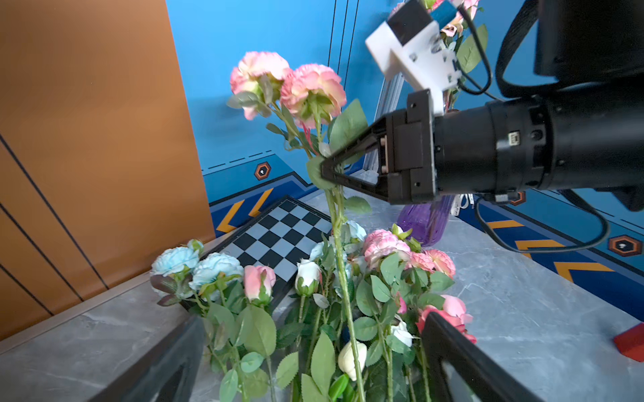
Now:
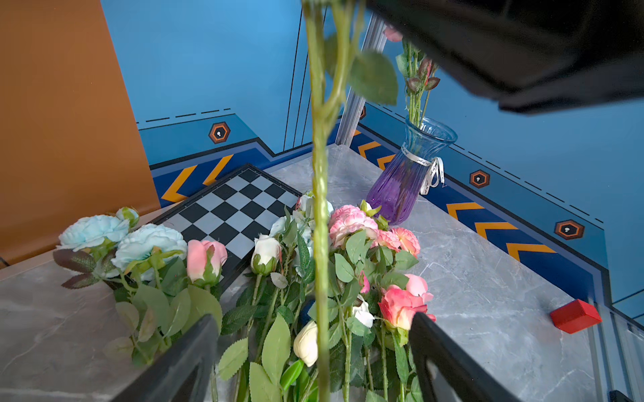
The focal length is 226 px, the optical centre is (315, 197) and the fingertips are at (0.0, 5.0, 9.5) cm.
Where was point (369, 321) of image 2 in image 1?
[408, 340]
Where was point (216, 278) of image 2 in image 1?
[268, 298]
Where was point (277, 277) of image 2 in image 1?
[319, 297]
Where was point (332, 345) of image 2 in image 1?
[374, 361]
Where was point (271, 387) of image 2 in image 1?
[321, 397]
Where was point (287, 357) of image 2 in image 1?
[333, 372]
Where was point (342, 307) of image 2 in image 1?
[381, 325]
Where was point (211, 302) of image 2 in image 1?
[266, 318]
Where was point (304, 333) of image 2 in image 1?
[346, 350]
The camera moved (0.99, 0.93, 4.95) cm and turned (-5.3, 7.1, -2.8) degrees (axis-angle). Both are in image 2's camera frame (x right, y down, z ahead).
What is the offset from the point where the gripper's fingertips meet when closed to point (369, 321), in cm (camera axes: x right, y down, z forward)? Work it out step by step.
Same point in image 1: (408, 340)
Lens distortion: small, but non-square pixels can throw off triangulation
Estimated depth ~ 30.7 cm
Right of the camera ~ 7.4 cm
Down from the camera ~ 15.9 cm
Offset = (right, down, depth) - fingertips = (7.4, 15.9, 30.7) - (0.0, 5.0, 9.5) = (7.4, 10.9, 21.2) cm
Between the fingers? no
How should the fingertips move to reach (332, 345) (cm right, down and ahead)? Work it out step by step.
Same point in image 1: (374, 361)
Lens distortion: small, but non-square pixels can throw off triangulation
Estimated depth ~ 27.5 cm
Right of the camera ~ 2.1 cm
Down from the camera ~ 17.0 cm
Offset = (right, down, depth) - fingertips = (2.1, 17.0, 27.5) - (0.0, 5.0, 9.5) = (2.1, 12.0, 18.0) cm
Between the fingers? no
